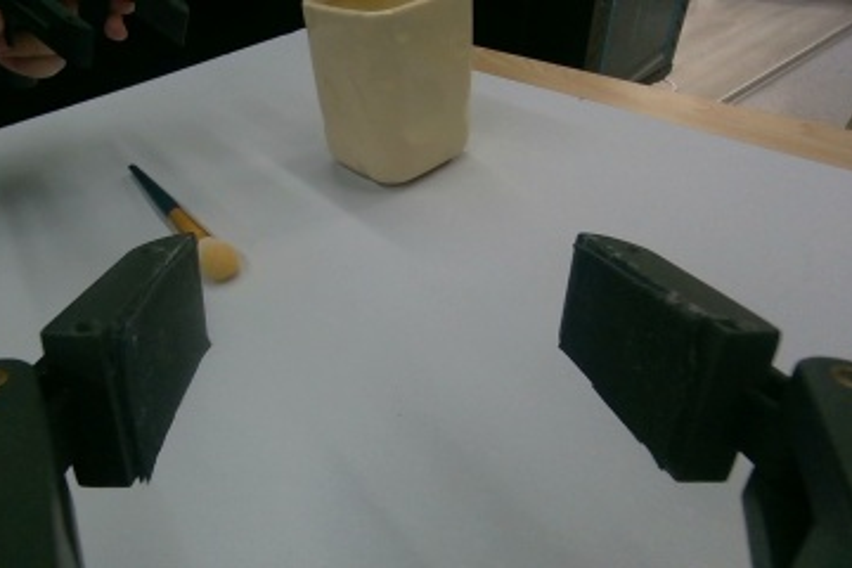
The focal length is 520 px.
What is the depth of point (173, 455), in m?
0.213
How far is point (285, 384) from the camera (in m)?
0.233
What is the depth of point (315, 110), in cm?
46.4
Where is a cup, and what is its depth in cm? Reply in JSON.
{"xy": [389, 46], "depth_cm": 28.2}
